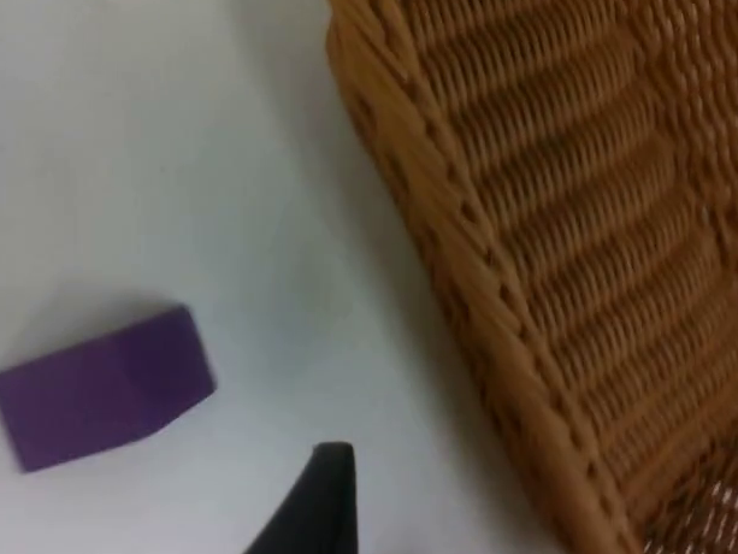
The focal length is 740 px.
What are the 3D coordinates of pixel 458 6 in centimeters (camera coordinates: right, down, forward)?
(3.4, -10.2, 28.2)

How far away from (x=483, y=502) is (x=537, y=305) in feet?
0.258

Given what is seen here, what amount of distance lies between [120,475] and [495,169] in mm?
170

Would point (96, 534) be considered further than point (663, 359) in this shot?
No

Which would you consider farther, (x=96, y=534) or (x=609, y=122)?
(x=609, y=122)

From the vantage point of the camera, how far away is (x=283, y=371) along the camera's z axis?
0.807 ft

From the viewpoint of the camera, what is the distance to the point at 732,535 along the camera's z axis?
302mm

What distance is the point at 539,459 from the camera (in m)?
0.250

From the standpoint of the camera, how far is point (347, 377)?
258 mm

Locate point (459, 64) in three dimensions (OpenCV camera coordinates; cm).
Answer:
(3.4, -8.0, 27.9)

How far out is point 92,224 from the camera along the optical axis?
0.722 feet

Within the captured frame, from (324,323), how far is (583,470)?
0.317 feet

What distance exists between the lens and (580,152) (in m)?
0.308

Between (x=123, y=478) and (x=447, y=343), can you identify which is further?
(x=447, y=343)

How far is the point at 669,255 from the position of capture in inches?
13.17

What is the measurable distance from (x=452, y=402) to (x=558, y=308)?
2.27 inches

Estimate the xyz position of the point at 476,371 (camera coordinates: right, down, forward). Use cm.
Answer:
(3.9, 3.5, 26.9)

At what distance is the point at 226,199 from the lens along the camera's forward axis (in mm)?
242

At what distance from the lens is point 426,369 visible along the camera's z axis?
275 mm

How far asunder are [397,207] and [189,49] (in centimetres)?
8.9

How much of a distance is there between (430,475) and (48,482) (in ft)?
0.425
